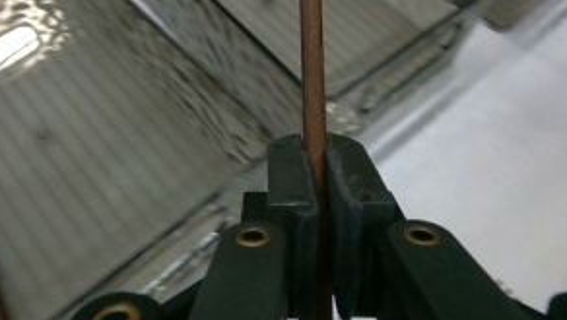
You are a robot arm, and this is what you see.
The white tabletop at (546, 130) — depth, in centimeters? ~28.1cm
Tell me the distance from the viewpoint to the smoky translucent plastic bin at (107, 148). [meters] ~0.256m
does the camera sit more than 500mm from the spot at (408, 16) nope
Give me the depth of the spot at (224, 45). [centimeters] ~24.1cm
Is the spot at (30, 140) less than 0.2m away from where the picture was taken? nope
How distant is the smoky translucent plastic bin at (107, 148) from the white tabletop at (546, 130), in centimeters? ~28.4cm
